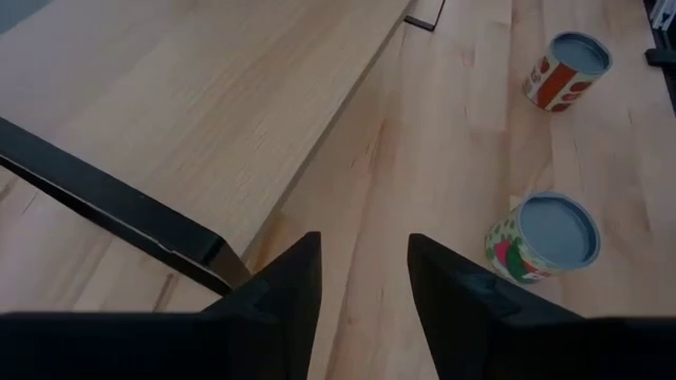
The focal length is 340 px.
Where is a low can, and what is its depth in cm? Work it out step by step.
Pixel: (543, 242)
Edges: (528, 198), (551, 274)
Span in pixels = √((551 − 528)² + (274 − 198)²) = 79 px
True span ≈ 6.2 cm
Distance = focal length × true span ÷ span in pixels = 340 × 6.2 ÷ 79 = 26.7 cm
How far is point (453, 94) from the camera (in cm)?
39.6
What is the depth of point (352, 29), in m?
0.217
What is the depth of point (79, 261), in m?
0.284
